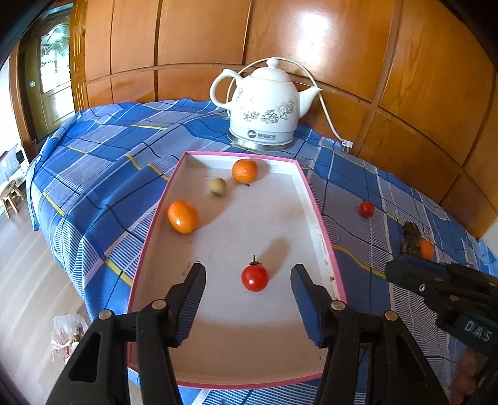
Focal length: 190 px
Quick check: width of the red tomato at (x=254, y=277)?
1.0 inches

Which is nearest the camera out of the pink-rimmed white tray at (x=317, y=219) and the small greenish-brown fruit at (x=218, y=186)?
the pink-rimmed white tray

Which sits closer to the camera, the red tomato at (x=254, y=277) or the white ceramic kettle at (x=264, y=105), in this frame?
the red tomato

